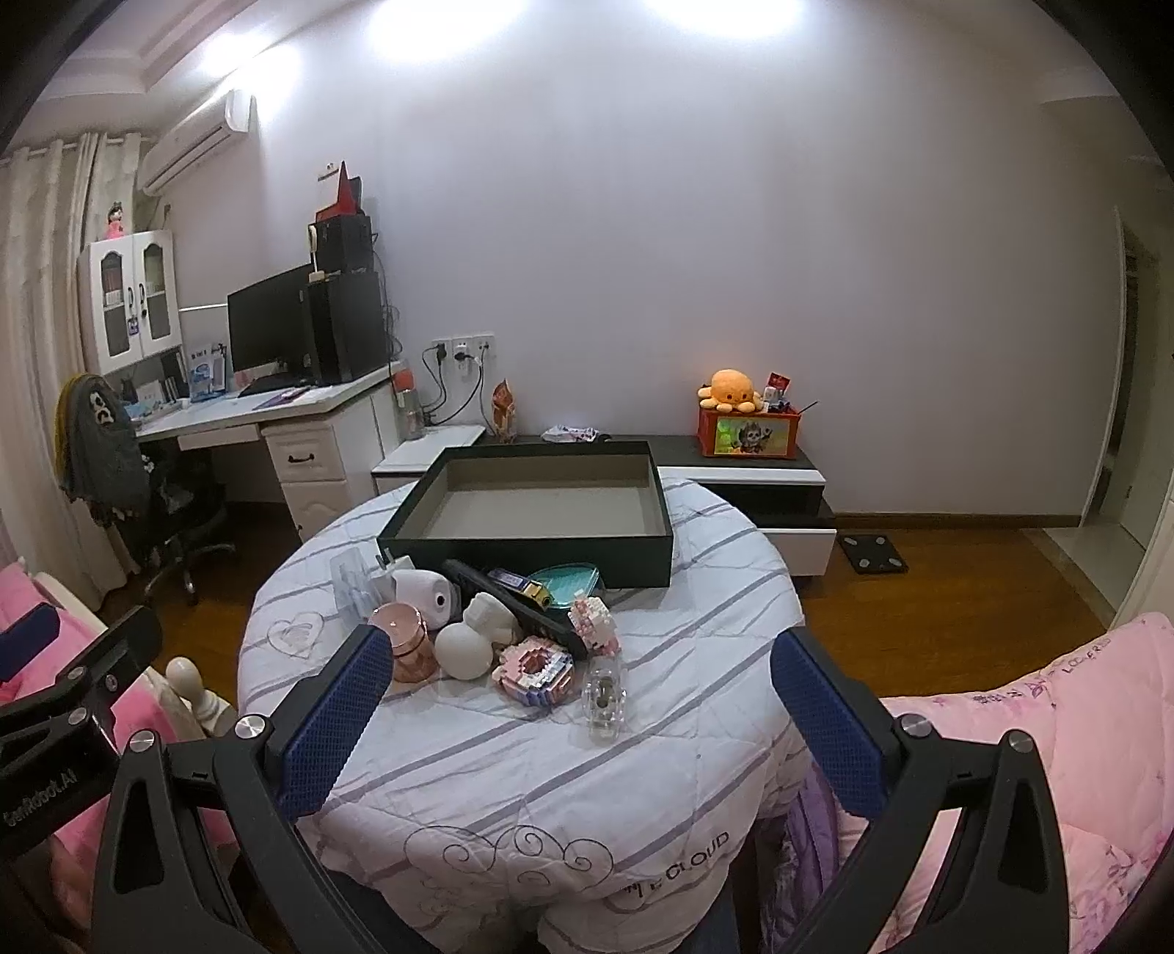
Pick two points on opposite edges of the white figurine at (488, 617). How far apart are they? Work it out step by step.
True size: about 4.6 cm
Opposite edges: (470, 603), (517, 639)
Size in the image = sqrt((517 - 470)^2 + (639 - 603)^2) = 59 px
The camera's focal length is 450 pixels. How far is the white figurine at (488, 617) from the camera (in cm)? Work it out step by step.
Distance from the camera = focal length * true size / size in the image = 450 * 4.6 / 59 = 35.1 cm
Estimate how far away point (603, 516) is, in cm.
53.4
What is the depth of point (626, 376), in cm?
157.4
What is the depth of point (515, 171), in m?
1.253
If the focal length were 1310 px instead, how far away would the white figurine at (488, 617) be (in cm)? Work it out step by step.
Distance from the camera = focal length * true size / size in the image = 1310 * 4.6 / 59 = 102.1 cm
